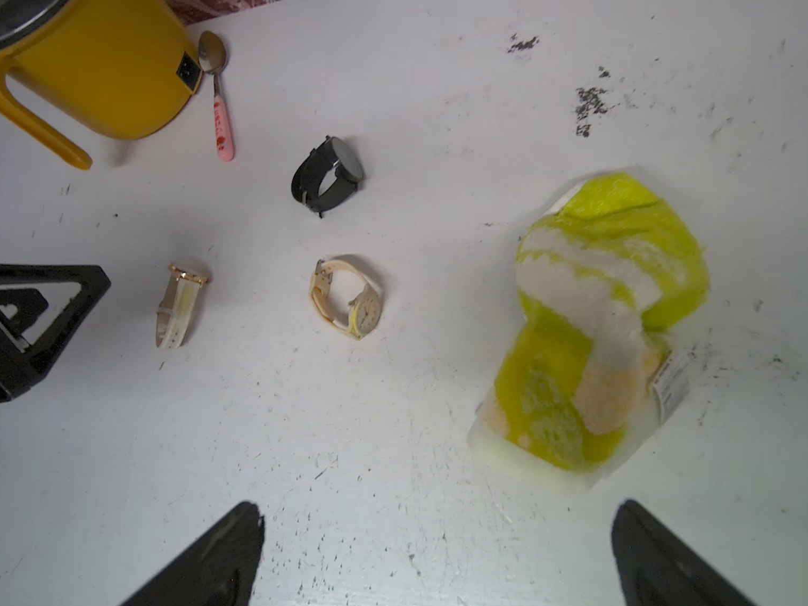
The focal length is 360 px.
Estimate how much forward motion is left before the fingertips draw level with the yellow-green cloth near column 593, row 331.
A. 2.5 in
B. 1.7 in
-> A.
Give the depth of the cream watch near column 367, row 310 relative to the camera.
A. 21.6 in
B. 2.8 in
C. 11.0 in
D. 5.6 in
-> C.
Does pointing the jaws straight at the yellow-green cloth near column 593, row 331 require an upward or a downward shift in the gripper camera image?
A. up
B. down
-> A.
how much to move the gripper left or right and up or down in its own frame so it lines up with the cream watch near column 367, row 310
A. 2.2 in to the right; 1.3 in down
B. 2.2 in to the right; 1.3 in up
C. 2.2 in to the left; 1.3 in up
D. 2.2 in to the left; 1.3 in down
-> D.
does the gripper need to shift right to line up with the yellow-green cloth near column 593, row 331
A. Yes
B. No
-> A.
